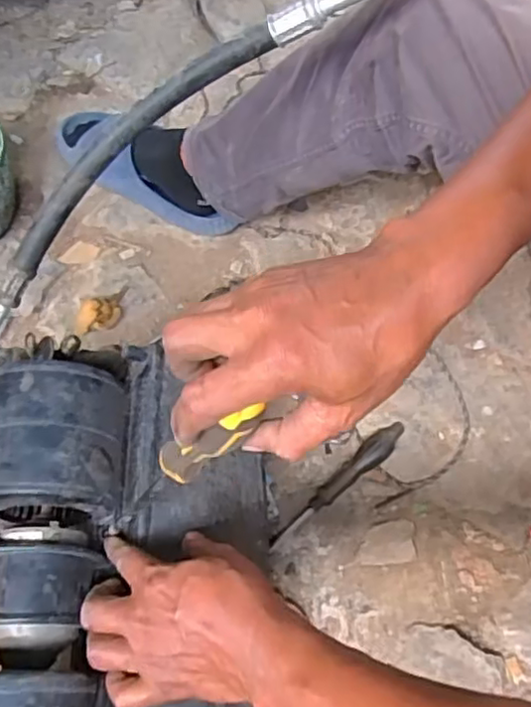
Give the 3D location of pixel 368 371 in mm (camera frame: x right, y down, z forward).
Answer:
(48, 6, 311)

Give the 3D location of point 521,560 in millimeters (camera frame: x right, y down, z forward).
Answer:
(259, 202, 716)

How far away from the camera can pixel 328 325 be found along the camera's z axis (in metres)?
0.307

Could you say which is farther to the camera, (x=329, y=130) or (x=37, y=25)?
(x=37, y=25)

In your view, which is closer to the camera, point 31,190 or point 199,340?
point 199,340

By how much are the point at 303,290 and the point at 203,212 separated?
555 millimetres

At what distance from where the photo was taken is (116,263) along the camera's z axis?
844mm

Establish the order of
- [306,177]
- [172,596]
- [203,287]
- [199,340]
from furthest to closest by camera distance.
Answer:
[203,287] → [306,177] → [172,596] → [199,340]

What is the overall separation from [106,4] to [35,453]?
2.916 ft

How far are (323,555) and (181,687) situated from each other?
292mm

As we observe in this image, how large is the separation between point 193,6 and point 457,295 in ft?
3.081

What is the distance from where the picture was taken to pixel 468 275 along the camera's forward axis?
322 mm

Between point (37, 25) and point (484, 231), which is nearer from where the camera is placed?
point (484, 231)

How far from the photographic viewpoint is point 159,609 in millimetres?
443

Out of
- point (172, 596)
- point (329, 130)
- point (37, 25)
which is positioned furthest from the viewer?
point (37, 25)

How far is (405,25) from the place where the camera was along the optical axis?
46.6cm

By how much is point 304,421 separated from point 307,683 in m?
0.138

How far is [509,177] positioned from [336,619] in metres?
0.507

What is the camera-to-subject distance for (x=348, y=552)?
71.7 cm

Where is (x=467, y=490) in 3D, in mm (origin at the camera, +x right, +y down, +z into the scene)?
(214, 138, 736)

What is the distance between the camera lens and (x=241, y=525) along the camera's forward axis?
61.2 cm

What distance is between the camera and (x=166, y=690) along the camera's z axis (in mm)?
447

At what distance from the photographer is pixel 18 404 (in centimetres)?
48.8
